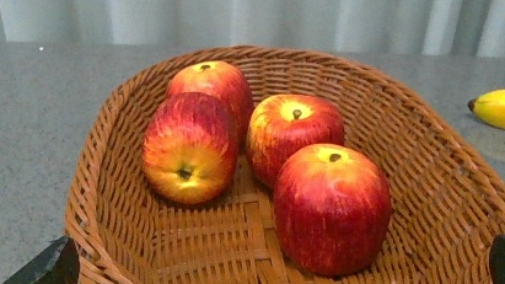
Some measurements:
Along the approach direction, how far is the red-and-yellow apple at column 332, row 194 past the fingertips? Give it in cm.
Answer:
13.2
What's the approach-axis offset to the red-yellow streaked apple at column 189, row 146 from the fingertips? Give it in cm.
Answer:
18.9
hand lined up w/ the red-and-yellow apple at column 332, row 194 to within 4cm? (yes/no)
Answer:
no
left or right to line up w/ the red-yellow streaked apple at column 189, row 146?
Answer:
left
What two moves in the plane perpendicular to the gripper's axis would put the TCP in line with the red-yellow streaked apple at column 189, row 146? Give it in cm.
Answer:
left by 3.5 and down by 8.9
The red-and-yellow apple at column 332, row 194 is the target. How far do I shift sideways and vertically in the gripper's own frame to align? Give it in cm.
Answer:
right by 4.4 and down by 8.4
